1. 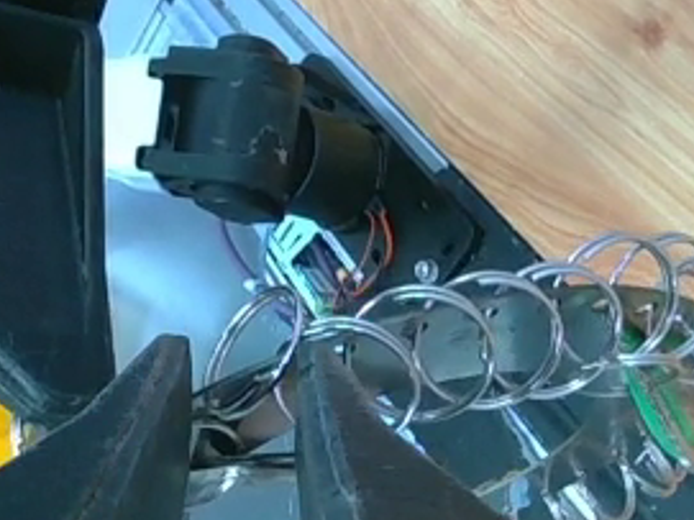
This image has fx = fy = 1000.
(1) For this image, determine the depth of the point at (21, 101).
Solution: 0.181 m
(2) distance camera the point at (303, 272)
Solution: 0.632 m
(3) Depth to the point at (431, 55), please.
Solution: 0.582 m
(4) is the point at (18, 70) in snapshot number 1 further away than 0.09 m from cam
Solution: Yep
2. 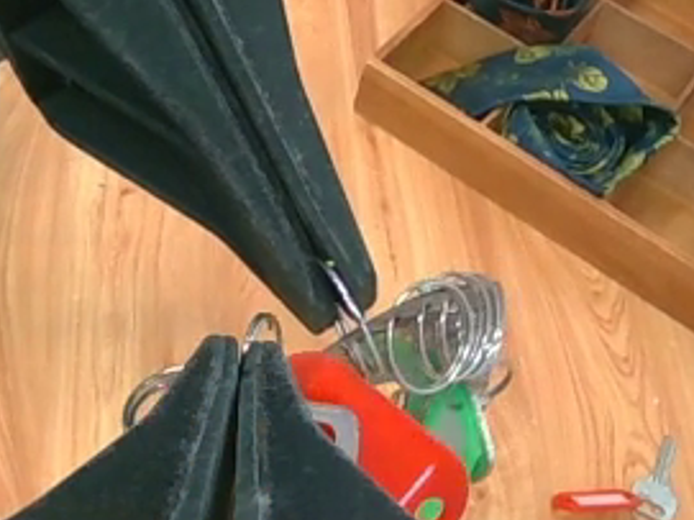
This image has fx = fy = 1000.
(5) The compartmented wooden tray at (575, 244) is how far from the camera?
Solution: 0.638 m
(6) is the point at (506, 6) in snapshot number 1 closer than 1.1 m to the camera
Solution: Yep
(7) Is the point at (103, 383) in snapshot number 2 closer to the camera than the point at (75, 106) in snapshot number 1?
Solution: Nope
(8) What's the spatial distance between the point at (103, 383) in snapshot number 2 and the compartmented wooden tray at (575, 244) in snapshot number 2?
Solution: 0.303 m
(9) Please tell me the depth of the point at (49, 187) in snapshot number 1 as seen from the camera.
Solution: 0.171 m
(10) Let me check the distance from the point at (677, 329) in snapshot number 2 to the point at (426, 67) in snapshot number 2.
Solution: 0.238 m
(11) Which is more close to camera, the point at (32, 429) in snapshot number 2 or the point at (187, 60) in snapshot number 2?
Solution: The point at (187, 60) in snapshot number 2
